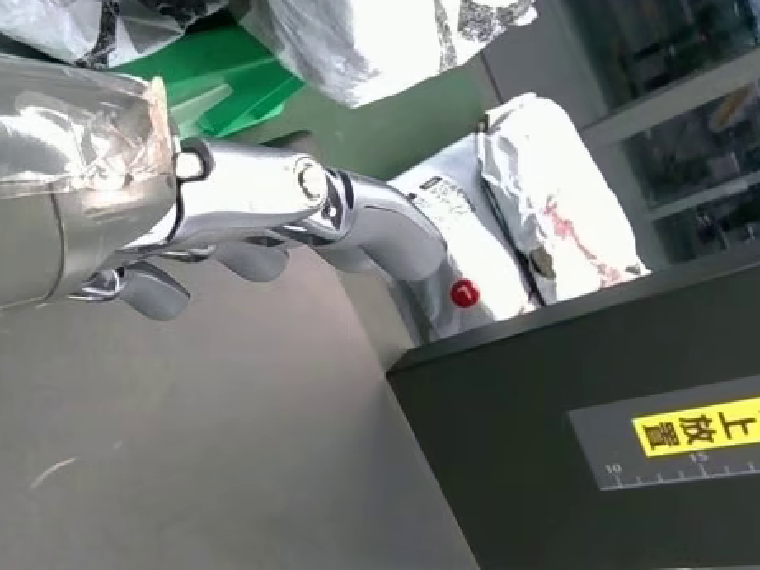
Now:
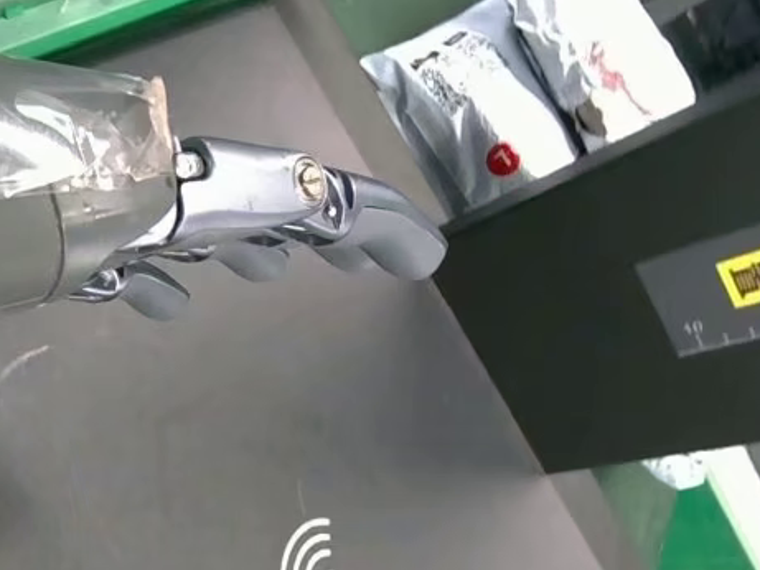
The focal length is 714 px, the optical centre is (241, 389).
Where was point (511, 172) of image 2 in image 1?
[471, 304]
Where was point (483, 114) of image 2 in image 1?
[451, 254]
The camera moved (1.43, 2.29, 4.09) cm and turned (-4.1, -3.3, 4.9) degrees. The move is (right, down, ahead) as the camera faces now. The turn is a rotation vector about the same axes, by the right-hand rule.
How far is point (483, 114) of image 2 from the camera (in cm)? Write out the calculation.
In image 1: (451, 254)
Lens distortion: small
Without the rotation = (451, 254) rotated by (4.1, 3.3, -4.9) degrees = (485, 177)
Disparity in y = 177 - 114 = 63 px
Pixels from centre = 177 - 389 = -212 px
Depth = (focal length * move down - pixels from centre * move ahead) / disparity = (714 * 2.29 - (-212) * 4.09) / 63 = (1635.06 - (-867.08)) / 63 = 2502.14 / 63 = 39.7 cm
